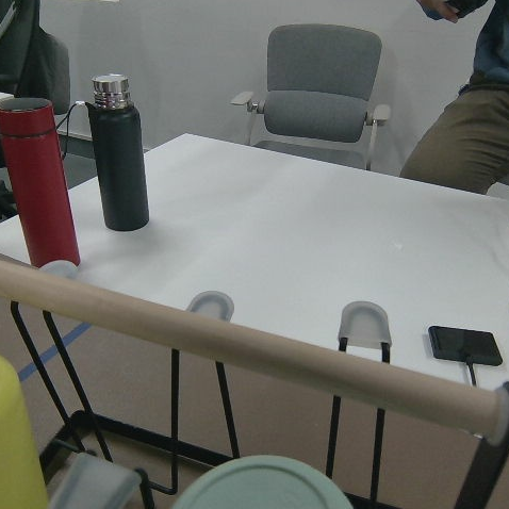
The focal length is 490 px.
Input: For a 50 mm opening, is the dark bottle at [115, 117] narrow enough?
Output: no
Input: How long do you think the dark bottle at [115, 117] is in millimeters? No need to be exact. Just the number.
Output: 229
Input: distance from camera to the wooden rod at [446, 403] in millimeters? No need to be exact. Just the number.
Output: 145
